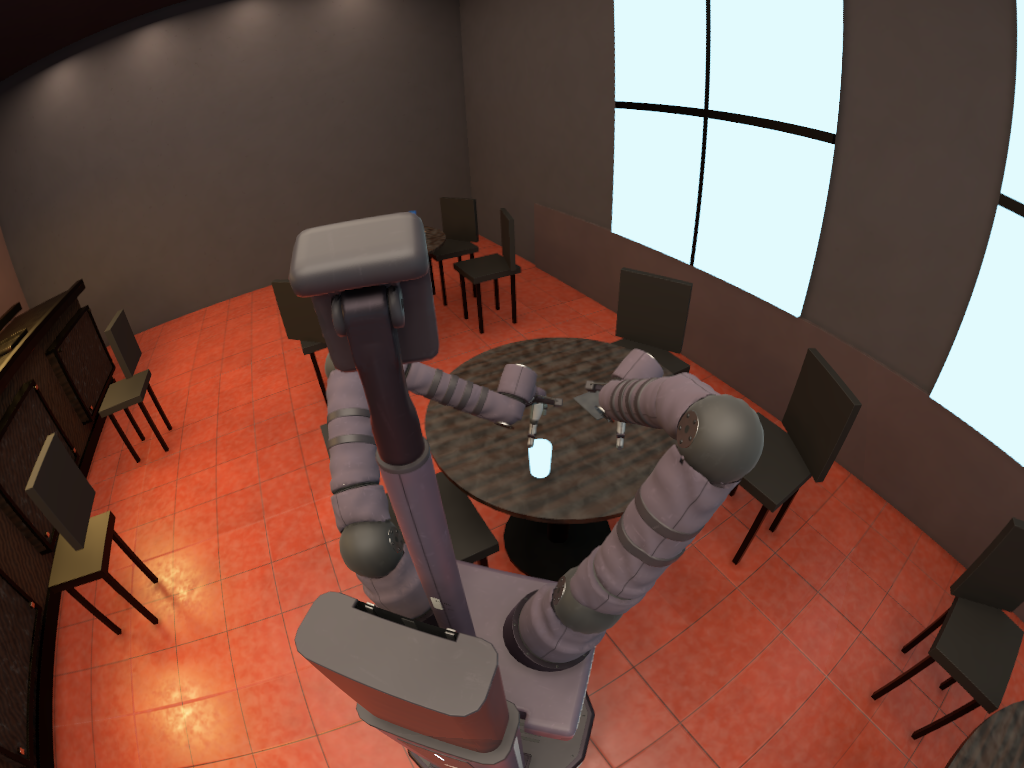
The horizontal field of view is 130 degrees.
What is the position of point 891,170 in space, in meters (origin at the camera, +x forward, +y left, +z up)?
(1.433, -1.790, 1.007)

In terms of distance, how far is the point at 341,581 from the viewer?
71.32 inches

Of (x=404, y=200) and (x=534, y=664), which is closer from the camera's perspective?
(x=534, y=664)

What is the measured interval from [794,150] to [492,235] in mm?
4033

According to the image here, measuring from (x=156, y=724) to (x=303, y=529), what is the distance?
1.27 m

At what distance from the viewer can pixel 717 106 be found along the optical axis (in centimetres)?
213.4

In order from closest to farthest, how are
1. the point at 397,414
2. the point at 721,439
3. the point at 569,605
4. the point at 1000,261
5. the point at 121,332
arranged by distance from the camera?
1. the point at 397,414
2. the point at 721,439
3. the point at 569,605
4. the point at 1000,261
5. the point at 121,332

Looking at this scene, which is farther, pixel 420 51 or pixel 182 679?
pixel 420 51

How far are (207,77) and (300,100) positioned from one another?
3.704 feet

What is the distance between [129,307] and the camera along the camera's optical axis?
394.6cm

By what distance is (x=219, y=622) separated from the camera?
5.151ft

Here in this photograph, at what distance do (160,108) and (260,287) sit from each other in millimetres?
2507

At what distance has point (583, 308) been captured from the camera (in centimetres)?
386.6

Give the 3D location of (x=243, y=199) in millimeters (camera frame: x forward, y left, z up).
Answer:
(4166, 3007, 2066)

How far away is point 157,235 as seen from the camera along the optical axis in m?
3.79

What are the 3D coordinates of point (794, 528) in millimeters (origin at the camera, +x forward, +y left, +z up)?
(1893, -1421, -727)

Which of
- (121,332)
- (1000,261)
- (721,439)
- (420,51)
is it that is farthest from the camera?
(420,51)

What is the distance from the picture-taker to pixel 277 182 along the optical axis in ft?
14.04

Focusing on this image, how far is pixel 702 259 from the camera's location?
272.4 centimetres

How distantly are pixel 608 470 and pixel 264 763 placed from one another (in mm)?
1693

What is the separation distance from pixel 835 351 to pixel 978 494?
1.16 meters

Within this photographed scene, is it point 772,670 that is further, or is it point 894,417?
point 894,417

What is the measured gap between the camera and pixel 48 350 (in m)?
2.06
